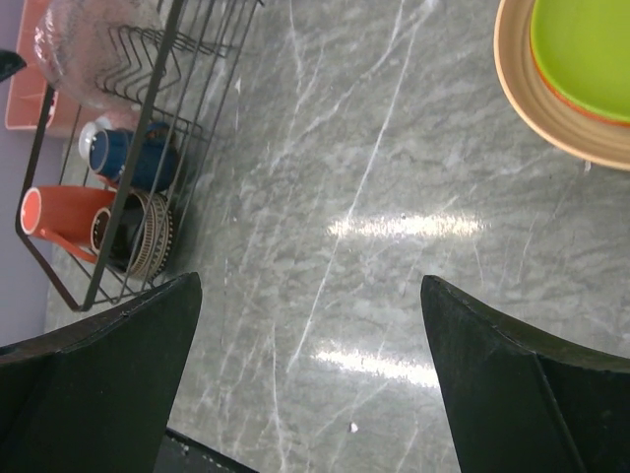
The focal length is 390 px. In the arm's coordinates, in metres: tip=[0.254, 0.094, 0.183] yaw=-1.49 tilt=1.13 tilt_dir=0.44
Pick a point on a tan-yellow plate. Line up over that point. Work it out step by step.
Tan-yellow plate: pixel (602, 143)
Where the gripper would land: (457, 286)
Gap right in the image ≈ 0.096 m
Gap up in the image ≈ 0.084 m
Image right, in the arm's axes = (cos(yaw), sin(yaw)) = (cos(-1.49), sin(-1.49)) = (0.081, -0.997)
Image up, in the arm's axes = (-sin(yaw), cos(yaw)) = (0.997, 0.081)
Move = gap right * image right + gap up * image up = 0.096 * (0.081, -0.997) + 0.084 * (0.997, 0.081) = (0.092, -0.089) m
Goal = tip + move = (0.254, 0.094) + (0.092, -0.089) = (0.346, 0.005) m
Distance to move = sqrt(0.092^2 + (-0.089)^2) = 0.128 m
Already lined up (within 0.02 m)? 0.128 >= 0.02, so no
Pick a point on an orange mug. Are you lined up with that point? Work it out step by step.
Orange mug: pixel (57, 214)
Where the gripper would land: (457, 286)
Gap right in the image ≈ -0.432 m
Gap up in the image ≈ 0.085 m
Image right, in the arm's axes = (cos(yaw), sin(yaw)) = (cos(-1.49), sin(-1.49)) = (0.081, -0.997)
Image up, in the arm's axes = (-sin(yaw), cos(yaw)) = (0.997, 0.081)
Move = gap right * image right + gap up * image up = -0.432 * (0.081, -0.997) + 0.085 * (0.997, 0.081) = (0.050, 0.438) m
Goal = tip + move = (0.254, 0.094) + (0.050, 0.438) = (0.304, 0.532) m
Distance to move = sqrt(0.050^2 + 0.438^2) = 0.441 m
Lined up (within 0.02 m)? 0.441 >= 0.02, so no
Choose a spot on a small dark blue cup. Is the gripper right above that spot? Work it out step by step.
Small dark blue cup: pixel (110, 143)
Where the gripper would land: (457, 286)
Gap right in the image ≈ -0.324 m
Gap up in the image ≈ 0.152 m
Image right, in the arm's axes = (cos(yaw), sin(yaw)) = (cos(-1.49), sin(-1.49)) = (0.081, -0.997)
Image up, in the arm's axes = (-sin(yaw), cos(yaw)) = (0.997, 0.081)
Move = gap right * image right + gap up * image up = -0.324 * (0.081, -0.997) + 0.152 * (0.997, 0.081) = (0.125, 0.335) m
Goal = tip + move = (0.254, 0.094) + (0.125, 0.335) = (0.379, 0.429) m
Distance to move = sqrt(0.125^2 + 0.335^2) = 0.358 m
Lined up (within 0.02 m)? 0.358 >= 0.02, so no
